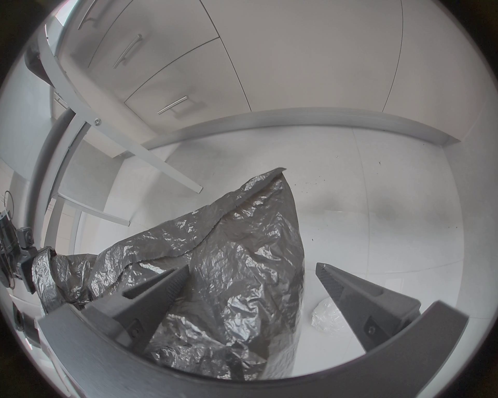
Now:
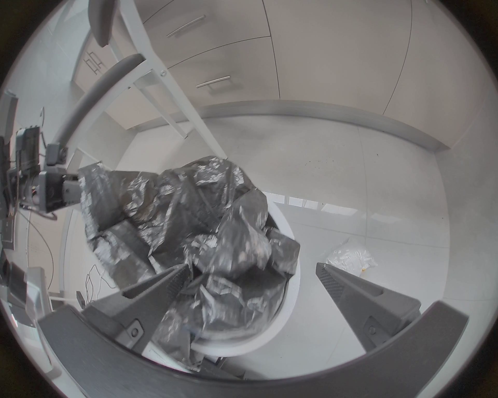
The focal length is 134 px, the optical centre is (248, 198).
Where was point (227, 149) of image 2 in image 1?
[202, 178]
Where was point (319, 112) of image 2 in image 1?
[303, 118]
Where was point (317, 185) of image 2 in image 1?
[307, 216]
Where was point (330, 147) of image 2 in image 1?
[321, 162]
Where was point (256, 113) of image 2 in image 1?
[232, 130]
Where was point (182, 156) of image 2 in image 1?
[161, 188]
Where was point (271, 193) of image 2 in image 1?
hidden
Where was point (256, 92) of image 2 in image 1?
[223, 107]
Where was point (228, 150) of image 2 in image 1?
[203, 178]
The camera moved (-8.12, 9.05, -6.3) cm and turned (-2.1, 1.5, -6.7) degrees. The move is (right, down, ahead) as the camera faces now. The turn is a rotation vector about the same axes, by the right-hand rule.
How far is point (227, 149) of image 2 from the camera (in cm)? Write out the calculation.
Match in image 1: (202, 178)
Lens distortion: small
With the camera's turn undone = (202, 178) rotated by (2.1, -1.5, 6.7) degrees = (201, 167)
Parallax in x = 201 - 227 = -26 px
Pixels from centre = 201 - 248 = -47 px
Depth = (focal length · move right - pixels from centre · move ahead) / parallax = (134 · (-8.12) - (-47) · (-6.3)) / (-26) = (-1088.08 - 296.1) / (-26) = -1384.18 / (-26) = 53.2 cm
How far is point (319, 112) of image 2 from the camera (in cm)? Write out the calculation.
Match in image 1: (303, 118)
Lens distortion: too large to triangulate
Depth ≈ 45.3 cm
